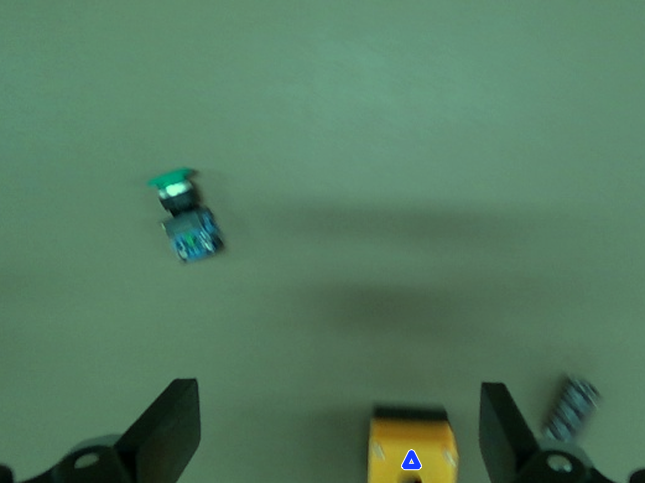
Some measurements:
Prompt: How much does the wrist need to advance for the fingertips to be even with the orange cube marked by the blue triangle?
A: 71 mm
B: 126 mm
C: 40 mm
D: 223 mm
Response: D

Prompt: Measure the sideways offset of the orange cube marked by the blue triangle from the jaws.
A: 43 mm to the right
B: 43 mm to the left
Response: A

